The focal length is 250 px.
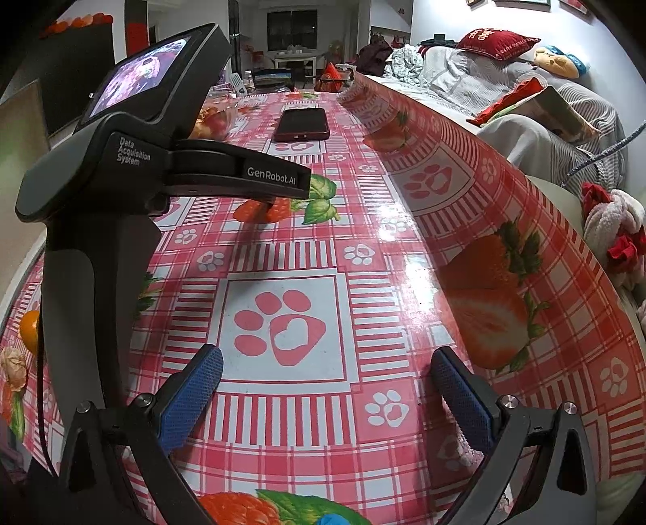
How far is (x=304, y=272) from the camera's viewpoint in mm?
145

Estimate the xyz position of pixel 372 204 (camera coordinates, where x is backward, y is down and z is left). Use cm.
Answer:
(-19.0, -5.7, -3.7)

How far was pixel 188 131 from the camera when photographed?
0.068 meters

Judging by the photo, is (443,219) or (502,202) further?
(443,219)

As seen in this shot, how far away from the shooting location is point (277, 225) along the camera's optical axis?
173 mm

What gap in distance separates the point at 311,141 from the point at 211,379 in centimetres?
28.6

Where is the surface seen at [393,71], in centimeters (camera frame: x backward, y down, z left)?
(-176.9, -201.1, -66.8)

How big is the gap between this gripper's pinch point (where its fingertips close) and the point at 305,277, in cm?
4.0

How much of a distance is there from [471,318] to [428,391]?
48 mm

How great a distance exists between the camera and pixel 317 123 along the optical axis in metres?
0.309

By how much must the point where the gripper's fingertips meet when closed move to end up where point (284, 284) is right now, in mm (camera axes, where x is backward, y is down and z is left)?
(-11, -32, 24)

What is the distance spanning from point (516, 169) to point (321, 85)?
7.980ft

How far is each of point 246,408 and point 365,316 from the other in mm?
74

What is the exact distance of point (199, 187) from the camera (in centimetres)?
8.1

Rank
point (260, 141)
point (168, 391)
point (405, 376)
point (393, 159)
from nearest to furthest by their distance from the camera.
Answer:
1. point (168, 391)
2. point (405, 376)
3. point (393, 159)
4. point (260, 141)

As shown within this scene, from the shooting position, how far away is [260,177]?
96 mm

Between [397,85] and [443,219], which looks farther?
[397,85]

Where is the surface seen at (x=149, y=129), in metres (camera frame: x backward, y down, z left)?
(-0.048, -0.042, 0.050)

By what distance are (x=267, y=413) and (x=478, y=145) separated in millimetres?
201

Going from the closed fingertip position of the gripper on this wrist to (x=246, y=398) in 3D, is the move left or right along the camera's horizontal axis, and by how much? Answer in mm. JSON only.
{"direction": "left", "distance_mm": 36}

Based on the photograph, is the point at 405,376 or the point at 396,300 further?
the point at 396,300

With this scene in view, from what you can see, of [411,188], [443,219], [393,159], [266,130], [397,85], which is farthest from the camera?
[397,85]

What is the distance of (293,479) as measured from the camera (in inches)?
2.90

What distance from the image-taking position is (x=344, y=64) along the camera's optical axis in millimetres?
1924

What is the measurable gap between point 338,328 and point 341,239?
0.065 m

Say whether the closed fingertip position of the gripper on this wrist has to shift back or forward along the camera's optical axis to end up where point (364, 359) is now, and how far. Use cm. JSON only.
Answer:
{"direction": "back", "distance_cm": 1.8}

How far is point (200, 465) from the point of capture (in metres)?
0.073
